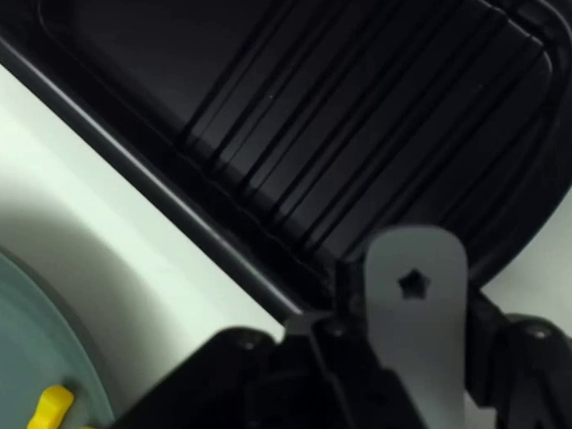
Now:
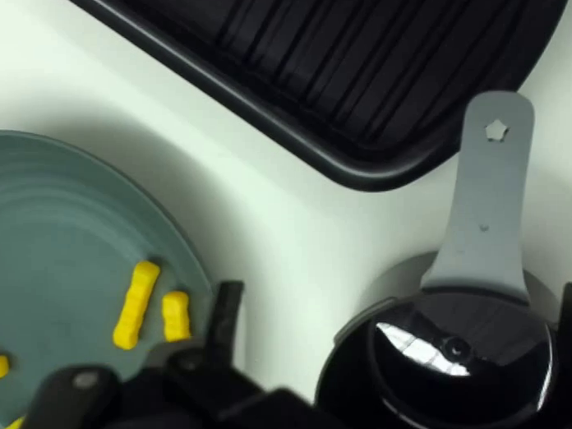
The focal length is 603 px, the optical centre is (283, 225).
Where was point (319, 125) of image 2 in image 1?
[279, 255]
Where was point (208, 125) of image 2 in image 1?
[154, 235]
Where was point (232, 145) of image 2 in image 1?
[179, 261]
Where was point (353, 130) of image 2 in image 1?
[321, 264]
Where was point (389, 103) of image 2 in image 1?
[365, 239]
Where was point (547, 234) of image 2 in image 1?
hidden
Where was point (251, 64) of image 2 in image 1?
[212, 173]
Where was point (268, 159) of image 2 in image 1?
[218, 284]
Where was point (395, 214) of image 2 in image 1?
hidden
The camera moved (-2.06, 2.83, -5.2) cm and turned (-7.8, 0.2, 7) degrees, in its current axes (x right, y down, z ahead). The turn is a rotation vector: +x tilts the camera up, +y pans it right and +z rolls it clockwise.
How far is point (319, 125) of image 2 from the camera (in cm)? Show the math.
Match in image 1: (279, 255)
Lens distortion: small
With the camera's turn undone = (279, 255) rotated by (7.8, -0.2, -7) degrees = (276, 173)
Shift in y = 173 − 125 = 48 px
Pixels from centre = 173 − 225 = -52 px
Depth = (focal length × move down − pixels from centre × move ahead) / shift = (603 × 2.83 − (-52) × (-5.2)) / 48 = (1706.49 − 270.4) / 48 = 1436.09 / 48 = 29.9 cm
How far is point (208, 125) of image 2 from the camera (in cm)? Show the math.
Match in image 1: (154, 235)
Lens distortion: small
With the camera's turn undone = (154, 235) rotated by (7.8, -0.2, -7) degrees = (148, 169)
Shift in x = 148 − 208 = -60 px
Pixels from centre = 148 − 283 = -135 px
Depth = (focal length × move right − pixels from centre × move ahead) / shift = (603 × (-2.06) − (-135) × (-5.2)) / (-60) = (-1242.18 − 702) / (-60) = -1944.18 / (-60) = 32.4 cm
